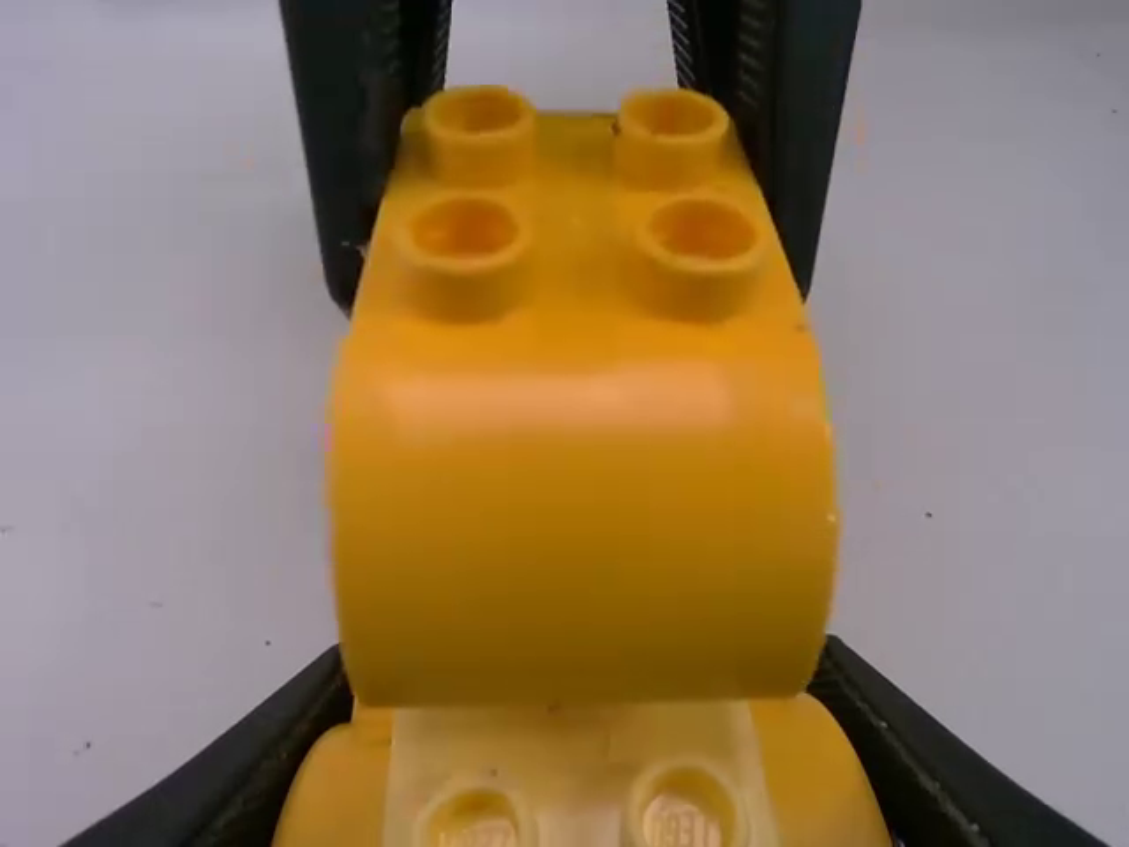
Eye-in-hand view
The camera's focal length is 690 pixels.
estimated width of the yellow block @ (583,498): 3 cm.
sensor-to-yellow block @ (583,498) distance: 5 cm.
